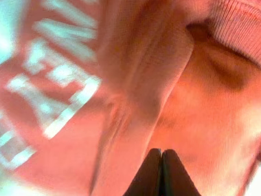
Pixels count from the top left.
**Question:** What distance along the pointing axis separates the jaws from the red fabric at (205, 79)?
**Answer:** 55 mm

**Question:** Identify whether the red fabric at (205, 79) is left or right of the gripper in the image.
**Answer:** right

